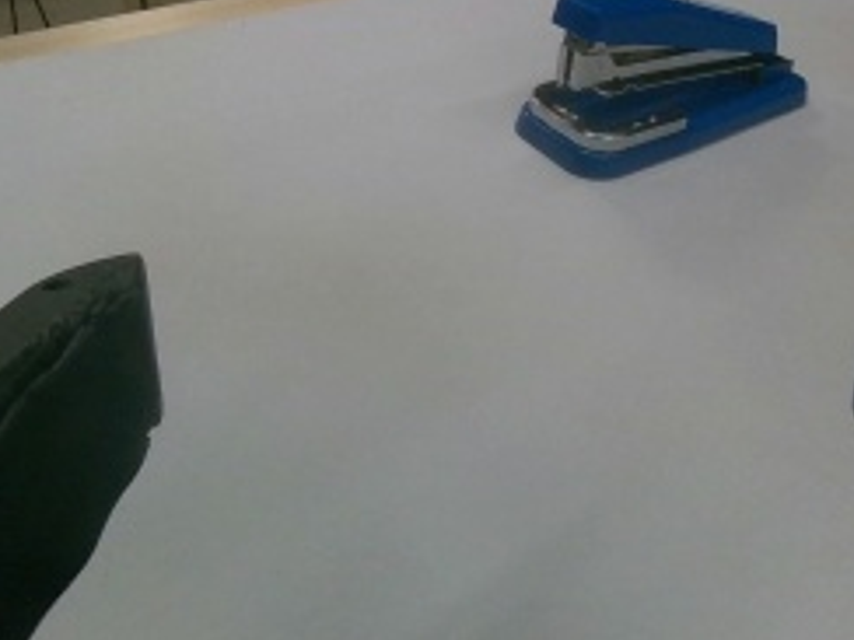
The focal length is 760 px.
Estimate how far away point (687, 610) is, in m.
0.160
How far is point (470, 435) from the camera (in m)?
0.196
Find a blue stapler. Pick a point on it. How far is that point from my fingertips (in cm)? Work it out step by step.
Where the fingertips would meet: pixel (495, 284), depth: about 11.4 cm
Blue stapler: pixel (673, 75), depth: about 31.1 cm
Forward = object depth - fingertip depth = 31.1 - 11.4 = 19.7 cm
Right of the fingertips: about 9.0 cm
Down from the fingertips: about -7.3 cm
Total distance = sqrt(forward^2 + right^2 + down^2) = sqrt(19.7^2 + 9.0^2 + (-7.3)^2) = 22.9 cm
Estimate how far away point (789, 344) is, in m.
0.223
